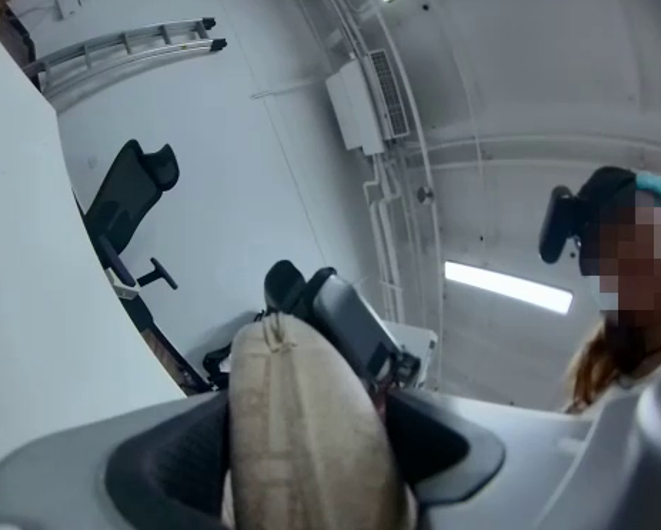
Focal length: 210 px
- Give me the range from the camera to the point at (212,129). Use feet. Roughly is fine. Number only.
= 5
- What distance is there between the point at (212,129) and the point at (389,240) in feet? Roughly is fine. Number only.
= 7
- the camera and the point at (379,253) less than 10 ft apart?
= Yep.
